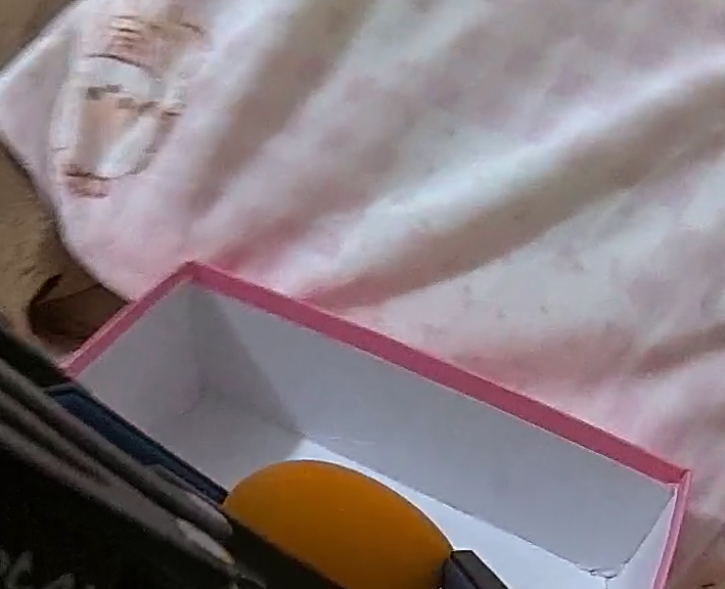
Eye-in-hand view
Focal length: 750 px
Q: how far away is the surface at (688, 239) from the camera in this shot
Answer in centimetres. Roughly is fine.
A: Maybe 34 cm.
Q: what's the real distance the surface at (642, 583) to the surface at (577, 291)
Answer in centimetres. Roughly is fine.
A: Best guess: 14 cm.
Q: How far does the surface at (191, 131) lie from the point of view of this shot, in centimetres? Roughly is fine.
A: That's 41 cm.
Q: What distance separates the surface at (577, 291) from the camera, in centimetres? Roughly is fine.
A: Approximately 37 cm.
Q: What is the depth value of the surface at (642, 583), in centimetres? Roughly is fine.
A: It's 32 cm away.
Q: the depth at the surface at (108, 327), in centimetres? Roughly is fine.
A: It's roughly 36 cm from the lens.
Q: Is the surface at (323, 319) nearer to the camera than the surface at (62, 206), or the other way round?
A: Going with the surface at (323, 319).
